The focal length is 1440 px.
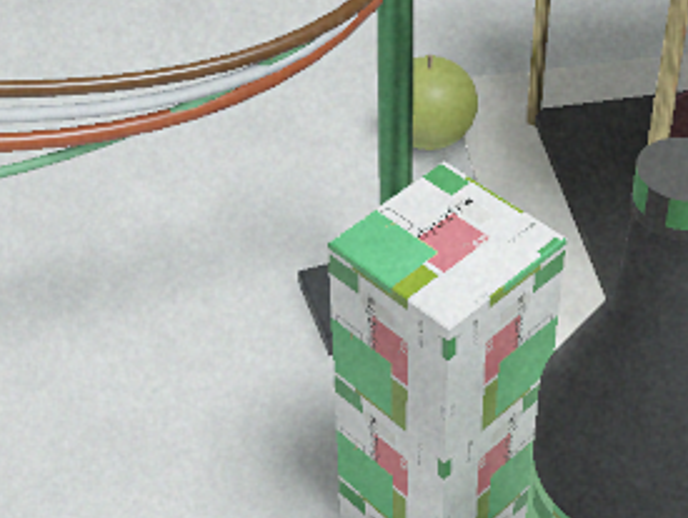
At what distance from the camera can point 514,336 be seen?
606 millimetres

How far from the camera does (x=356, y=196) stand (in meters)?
0.895

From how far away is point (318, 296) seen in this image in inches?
32.17

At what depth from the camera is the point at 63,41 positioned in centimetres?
101.3

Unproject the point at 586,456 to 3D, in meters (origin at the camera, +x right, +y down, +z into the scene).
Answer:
(0.085, 0.069, 0.524)

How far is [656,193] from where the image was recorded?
0.455m

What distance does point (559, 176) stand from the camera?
892mm

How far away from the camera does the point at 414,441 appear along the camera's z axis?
63.2cm

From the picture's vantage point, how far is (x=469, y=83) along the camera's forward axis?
893 mm

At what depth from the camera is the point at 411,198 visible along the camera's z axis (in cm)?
61.0
